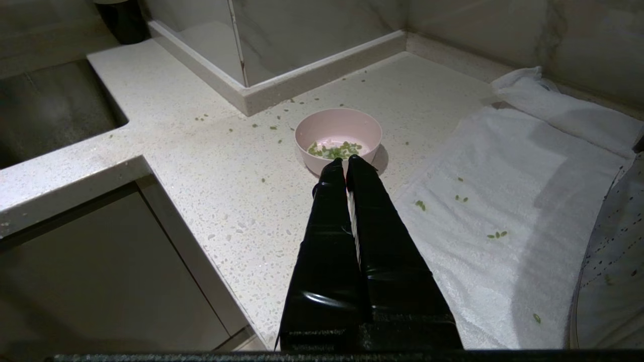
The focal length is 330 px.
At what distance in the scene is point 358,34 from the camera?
2.113ft

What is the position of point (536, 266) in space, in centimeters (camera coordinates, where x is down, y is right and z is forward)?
(8.6, 22.2, 33.3)

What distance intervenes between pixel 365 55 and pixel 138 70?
0.490m

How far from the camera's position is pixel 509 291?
315mm

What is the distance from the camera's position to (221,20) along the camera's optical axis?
1.630 ft

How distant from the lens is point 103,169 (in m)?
0.472

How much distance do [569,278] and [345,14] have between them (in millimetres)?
533

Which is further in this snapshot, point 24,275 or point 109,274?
point 109,274

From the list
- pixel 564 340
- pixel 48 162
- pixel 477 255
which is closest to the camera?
pixel 564 340

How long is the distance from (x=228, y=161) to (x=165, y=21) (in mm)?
461

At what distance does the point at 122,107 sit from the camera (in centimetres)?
59.6

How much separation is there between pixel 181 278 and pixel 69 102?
52.2 cm

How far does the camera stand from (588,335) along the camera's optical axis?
223 millimetres

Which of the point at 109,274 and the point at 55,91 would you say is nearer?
the point at 109,274

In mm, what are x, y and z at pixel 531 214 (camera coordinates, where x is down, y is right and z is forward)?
(37, 249, 382)

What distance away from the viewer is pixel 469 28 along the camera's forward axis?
62.3 centimetres

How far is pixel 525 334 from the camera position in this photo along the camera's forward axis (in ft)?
0.935
